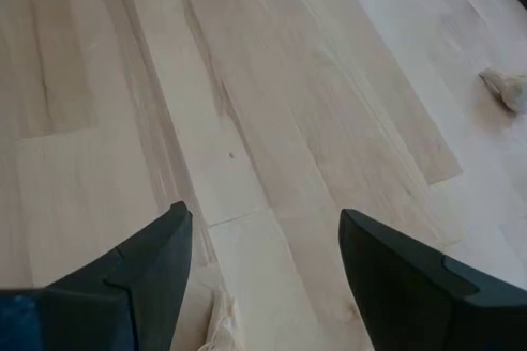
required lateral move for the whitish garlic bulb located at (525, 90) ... right
